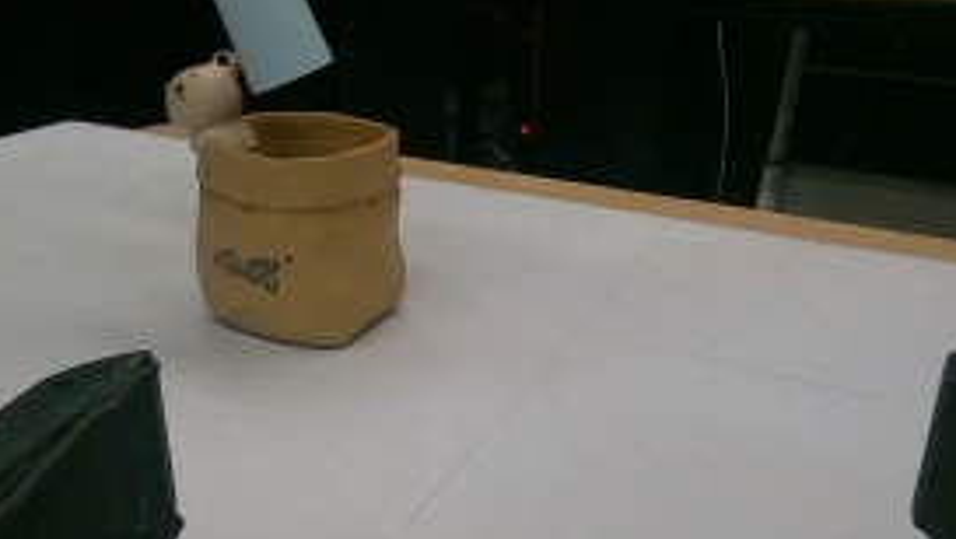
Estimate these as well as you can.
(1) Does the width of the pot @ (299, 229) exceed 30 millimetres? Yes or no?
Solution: Yes
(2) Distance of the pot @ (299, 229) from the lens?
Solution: 276 millimetres
